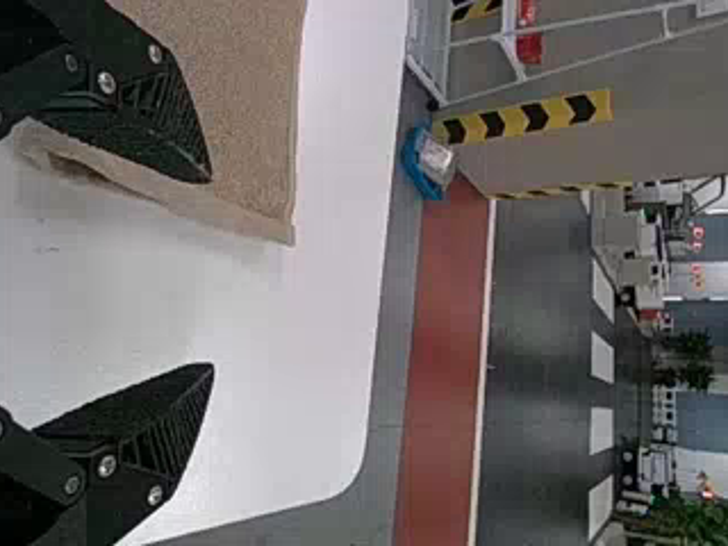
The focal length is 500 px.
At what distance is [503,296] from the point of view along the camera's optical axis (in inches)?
131.91

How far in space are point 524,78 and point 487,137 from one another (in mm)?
299

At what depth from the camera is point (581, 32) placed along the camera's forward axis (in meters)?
2.023

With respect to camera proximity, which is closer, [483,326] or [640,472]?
[483,326]

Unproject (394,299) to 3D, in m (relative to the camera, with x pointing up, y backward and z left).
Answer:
(-0.114, -2.160, -0.137)

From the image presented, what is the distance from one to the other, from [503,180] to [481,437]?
1519 mm

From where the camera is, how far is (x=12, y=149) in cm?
21.7

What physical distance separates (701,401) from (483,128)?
12.128m

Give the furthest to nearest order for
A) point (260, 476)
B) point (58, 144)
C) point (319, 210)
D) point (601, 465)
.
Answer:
point (601, 465), point (319, 210), point (260, 476), point (58, 144)

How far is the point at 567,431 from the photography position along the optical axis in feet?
15.717

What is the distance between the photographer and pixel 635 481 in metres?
7.792

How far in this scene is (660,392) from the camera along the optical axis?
11647 millimetres

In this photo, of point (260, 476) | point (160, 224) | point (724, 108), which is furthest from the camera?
point (724, 108)

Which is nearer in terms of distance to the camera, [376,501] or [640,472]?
[376,501]

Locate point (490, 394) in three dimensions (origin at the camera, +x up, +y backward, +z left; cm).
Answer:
(-77.1, -308.5, -80.1)

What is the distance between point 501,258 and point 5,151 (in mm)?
3305

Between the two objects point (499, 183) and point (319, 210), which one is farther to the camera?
point (499, 183)

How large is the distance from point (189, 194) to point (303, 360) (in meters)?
0.147

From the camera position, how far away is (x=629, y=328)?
9078 millimetres

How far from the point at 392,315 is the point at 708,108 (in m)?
1.495

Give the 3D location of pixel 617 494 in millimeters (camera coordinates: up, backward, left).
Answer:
(-3503, -7518, -4001)

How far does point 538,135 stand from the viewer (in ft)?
7.107

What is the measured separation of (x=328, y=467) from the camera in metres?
0.383
